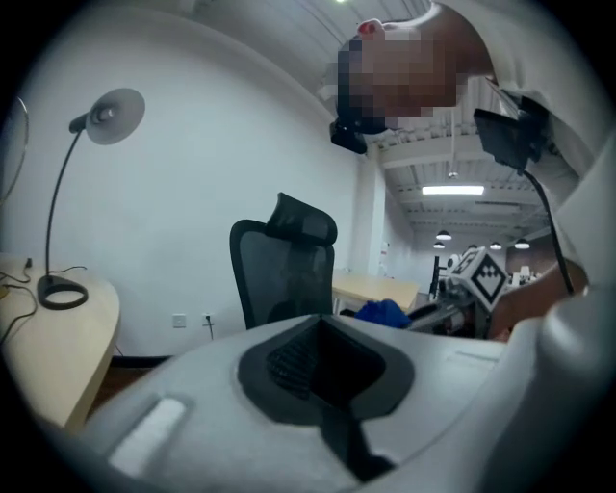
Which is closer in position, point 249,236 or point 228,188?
point 249,236

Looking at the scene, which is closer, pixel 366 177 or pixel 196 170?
pixel 196 170

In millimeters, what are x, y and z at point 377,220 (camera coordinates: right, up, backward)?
(966, 370, -1959)

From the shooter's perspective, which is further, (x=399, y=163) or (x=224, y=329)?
(x=399, y=163)

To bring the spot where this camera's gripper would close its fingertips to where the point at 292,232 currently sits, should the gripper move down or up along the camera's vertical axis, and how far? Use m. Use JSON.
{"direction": "up", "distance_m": 0.099}

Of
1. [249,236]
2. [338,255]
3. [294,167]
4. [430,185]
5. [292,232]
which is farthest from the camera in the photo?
[430,185]

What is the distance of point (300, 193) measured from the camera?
1236 mm

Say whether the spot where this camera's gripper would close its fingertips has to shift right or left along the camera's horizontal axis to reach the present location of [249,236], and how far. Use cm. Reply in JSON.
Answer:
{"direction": "left", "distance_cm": 18.1}

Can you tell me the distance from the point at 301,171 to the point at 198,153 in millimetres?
825

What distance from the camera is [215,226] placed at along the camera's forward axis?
0.78m

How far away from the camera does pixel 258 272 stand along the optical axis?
16.05 inches

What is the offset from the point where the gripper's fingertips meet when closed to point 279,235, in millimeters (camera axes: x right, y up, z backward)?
(-110, 87, -360)

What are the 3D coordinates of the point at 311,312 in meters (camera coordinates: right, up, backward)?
(0.004, -0.265, -0.544)

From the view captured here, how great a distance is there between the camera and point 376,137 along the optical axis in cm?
184.9

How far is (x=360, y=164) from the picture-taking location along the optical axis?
1981mm

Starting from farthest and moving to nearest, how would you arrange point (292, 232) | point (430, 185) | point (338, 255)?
point (430, 185) → point (338, 255) → point (292, 232)

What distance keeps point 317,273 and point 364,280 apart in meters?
0.68

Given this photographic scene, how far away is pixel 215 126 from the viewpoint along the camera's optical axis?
67.4 centimetres

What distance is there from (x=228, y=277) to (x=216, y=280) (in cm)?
8.1

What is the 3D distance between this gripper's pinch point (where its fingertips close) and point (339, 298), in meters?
0.74

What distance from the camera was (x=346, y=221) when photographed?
1.75 metres

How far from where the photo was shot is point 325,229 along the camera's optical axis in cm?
60.0

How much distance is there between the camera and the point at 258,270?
1.339ft

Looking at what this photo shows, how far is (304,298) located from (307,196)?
3.295ft

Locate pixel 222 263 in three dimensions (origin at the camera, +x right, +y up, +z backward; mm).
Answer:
(-547, -111, -823)

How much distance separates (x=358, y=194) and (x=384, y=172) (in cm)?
77.1

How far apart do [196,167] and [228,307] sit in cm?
90.1
